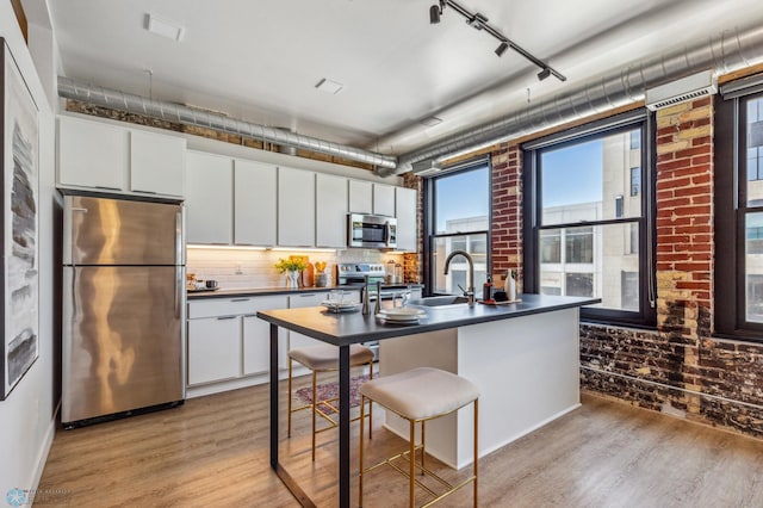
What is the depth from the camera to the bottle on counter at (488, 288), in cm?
282.4
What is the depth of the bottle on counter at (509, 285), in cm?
283.2
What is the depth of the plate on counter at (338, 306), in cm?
231.8
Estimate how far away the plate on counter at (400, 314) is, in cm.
193.4
